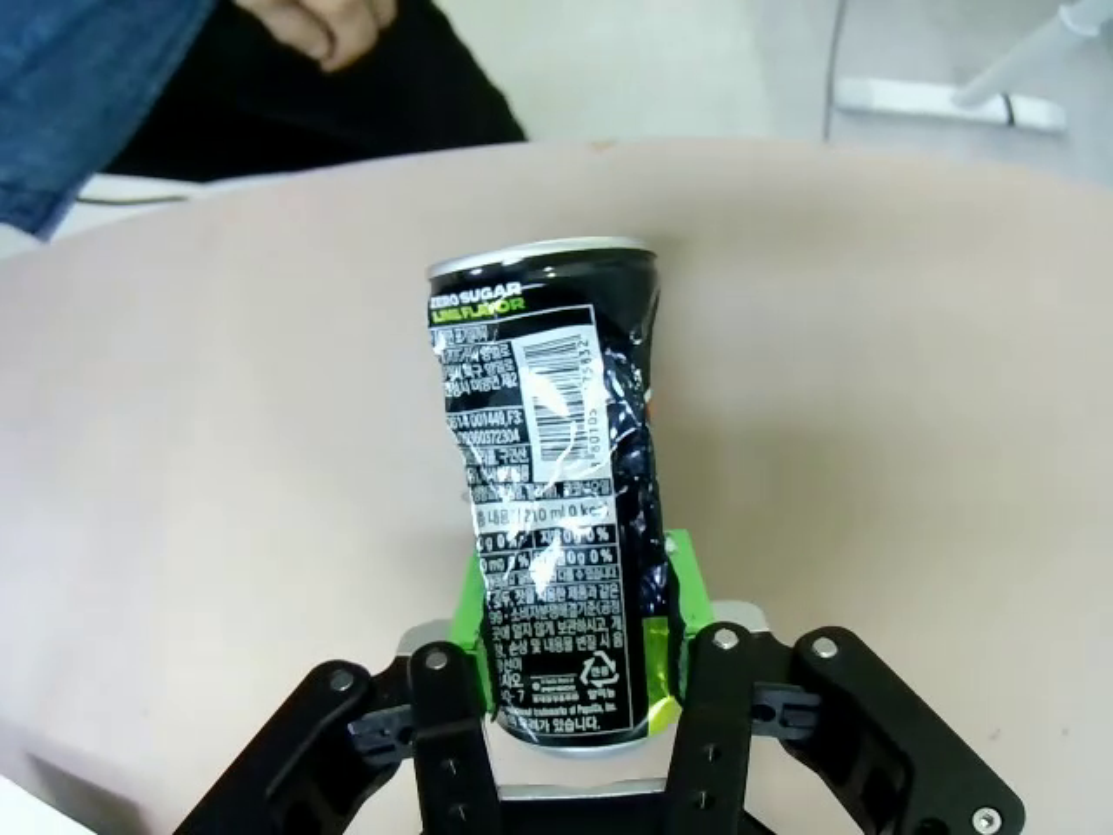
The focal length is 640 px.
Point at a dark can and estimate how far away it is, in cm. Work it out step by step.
Pixel: (539, 326)
Endpoints: (471, 499), (655, 488)
Span in the image = sqrt((655 - 471)^2 + (499 - 488)^2) = 184 px
True span: about 3.7 cm
Depth = focal length * true span / span in the image = 640 * 3.7 / 184 = 12.9 cm
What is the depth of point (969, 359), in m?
0.15
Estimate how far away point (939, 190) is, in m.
0.14
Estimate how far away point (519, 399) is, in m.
0.12
